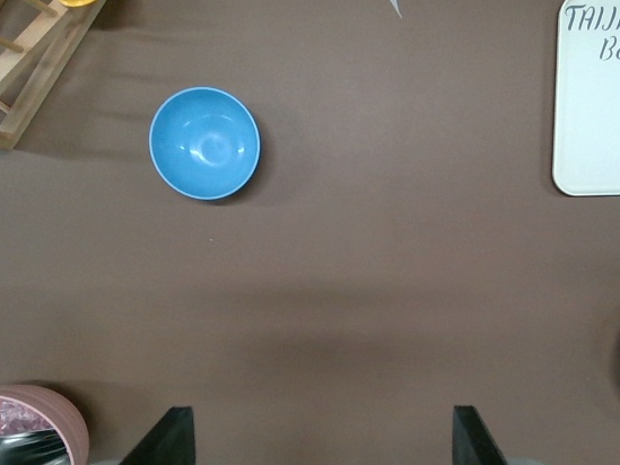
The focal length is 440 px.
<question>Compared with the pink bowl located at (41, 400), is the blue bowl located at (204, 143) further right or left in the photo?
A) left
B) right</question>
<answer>B) right</answer>
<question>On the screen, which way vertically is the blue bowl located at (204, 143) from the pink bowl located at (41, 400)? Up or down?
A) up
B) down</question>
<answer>A) up</answer>
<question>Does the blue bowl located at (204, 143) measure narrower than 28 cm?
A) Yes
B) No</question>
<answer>A) Yes</answer>
